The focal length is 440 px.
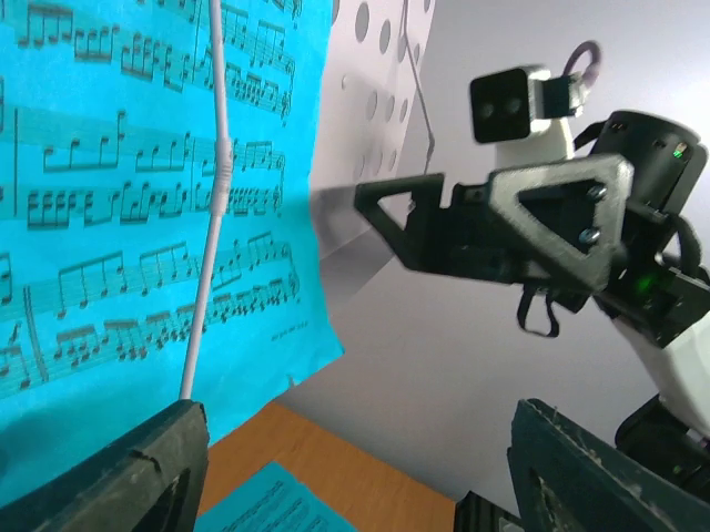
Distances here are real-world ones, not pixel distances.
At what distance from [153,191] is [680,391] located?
1.431ft

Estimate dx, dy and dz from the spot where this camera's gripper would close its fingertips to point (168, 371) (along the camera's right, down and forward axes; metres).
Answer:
(-0.056, -0.003, 0.035)

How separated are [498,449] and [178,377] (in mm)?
827

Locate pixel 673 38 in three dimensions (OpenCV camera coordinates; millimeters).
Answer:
(470, -334, 626)

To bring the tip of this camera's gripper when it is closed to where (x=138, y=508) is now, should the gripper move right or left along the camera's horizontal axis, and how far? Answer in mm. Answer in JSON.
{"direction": "left", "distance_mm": 35}

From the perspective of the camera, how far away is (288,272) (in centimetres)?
19.1

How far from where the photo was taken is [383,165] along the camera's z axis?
359 millimetres

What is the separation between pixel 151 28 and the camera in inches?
4.29

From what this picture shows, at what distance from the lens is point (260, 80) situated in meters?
0.16

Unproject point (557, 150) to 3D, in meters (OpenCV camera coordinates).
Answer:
(0.124, -0.070, 0.258)

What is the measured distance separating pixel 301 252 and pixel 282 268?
0.063ft

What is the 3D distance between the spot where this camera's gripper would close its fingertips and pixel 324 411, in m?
0.86

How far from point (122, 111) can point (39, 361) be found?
63 mm

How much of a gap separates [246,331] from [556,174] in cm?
14.7

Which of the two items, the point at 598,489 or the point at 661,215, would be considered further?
the point at 661,215

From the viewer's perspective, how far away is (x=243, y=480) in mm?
691

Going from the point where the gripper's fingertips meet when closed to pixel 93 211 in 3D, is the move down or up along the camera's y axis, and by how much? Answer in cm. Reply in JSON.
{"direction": "up", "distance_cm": 4.9}

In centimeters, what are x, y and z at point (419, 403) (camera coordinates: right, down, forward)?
(13.4, 26.8, 85.0)

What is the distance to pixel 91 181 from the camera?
4.11 inches

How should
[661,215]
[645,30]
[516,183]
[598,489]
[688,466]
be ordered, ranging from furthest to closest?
[645,30]
[688,466]
[661,215]
[516,183]
[598,489]

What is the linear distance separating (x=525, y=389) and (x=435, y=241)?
2.011 feet

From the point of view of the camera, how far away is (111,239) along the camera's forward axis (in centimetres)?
11.3

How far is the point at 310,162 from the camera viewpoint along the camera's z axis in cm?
21.0

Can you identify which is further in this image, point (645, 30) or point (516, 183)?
point (645, 30)

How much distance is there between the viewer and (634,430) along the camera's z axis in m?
0.47

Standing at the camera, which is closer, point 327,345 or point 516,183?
point 516,183

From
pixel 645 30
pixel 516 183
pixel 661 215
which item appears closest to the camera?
pixel 516 183
